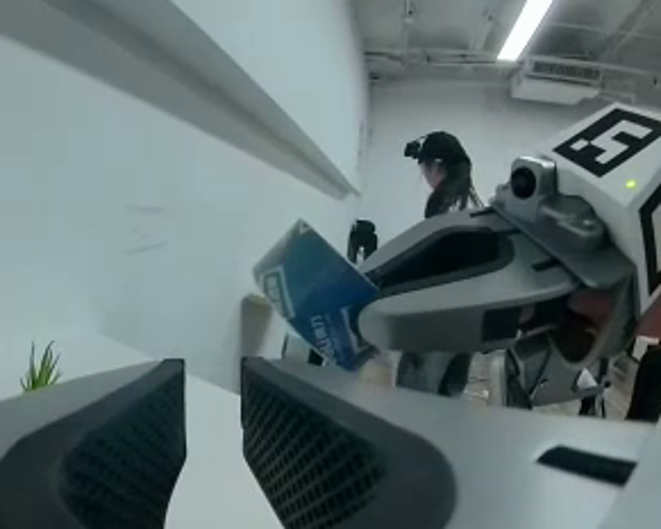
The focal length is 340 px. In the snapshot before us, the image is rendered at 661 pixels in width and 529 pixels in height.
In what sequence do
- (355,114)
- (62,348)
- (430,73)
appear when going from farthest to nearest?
(430,73) > (355,114) > (62,348)

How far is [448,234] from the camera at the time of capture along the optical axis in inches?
8.48

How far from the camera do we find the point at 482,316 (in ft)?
0.528

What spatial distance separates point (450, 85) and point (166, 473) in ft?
15.483

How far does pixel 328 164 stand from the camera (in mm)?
2163

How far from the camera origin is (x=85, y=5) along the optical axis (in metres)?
0.393

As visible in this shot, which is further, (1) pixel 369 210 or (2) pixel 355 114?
(1) pixel 369 210

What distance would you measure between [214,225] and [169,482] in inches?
42.05

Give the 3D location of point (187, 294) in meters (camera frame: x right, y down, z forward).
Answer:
(-0.439, 0.104, 1.019)

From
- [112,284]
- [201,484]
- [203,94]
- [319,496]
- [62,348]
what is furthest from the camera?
[203,94]

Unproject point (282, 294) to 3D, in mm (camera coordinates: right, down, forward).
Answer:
(-24, 16, 181)

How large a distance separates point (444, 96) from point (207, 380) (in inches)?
161.73

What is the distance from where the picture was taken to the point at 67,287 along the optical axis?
0.542 m

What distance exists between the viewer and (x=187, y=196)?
893mm

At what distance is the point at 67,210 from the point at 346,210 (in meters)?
3.372

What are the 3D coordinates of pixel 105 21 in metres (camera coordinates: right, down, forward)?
(-0.405, -0.467, 0.451)

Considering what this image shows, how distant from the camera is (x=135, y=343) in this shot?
0.807 metres

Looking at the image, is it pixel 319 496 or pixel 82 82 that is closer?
pixel 319 496

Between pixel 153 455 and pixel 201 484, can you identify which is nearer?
pixel 153 455

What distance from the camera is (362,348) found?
0.179 metres

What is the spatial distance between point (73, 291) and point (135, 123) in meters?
0.393

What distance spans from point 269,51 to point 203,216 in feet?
1.848

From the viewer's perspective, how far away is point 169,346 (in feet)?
3.210
